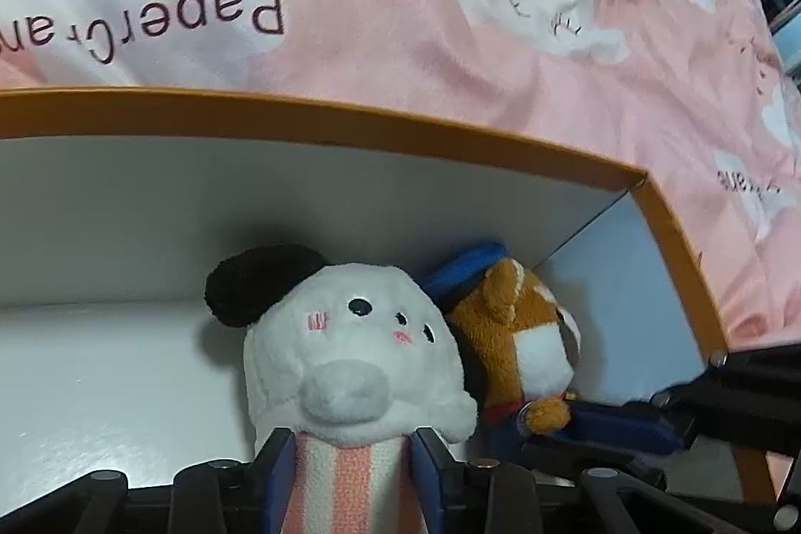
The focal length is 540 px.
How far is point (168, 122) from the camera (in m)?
0.125
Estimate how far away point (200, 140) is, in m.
0.134
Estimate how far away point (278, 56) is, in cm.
22.0
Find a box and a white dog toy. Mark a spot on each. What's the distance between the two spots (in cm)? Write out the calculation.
Box: pixel (242, 116), depth ≈ 13.1 cm
White dog toy: pixel (350, 409), depth ≈ 14.5 cm
Offset across the image ≈ 8.1 cm
Depth offset = 14.5 - 13.1 = 1.4 cm
Straight-line distance = √(offset across the image² + depth offset²) = √(8.1² + 1.4²) = 8.2 cm
